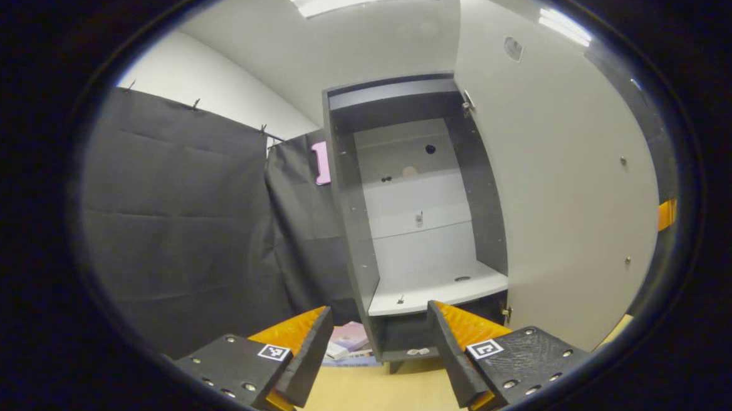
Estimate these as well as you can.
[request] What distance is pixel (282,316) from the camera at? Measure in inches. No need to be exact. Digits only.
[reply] 35
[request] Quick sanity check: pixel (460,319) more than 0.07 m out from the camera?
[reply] Yes.
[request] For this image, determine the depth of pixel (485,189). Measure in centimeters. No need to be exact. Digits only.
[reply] 50
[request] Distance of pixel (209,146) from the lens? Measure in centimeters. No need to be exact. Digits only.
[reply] 85
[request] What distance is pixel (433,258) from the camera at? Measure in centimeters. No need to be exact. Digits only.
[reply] 67
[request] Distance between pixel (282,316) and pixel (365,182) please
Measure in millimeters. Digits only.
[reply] 943
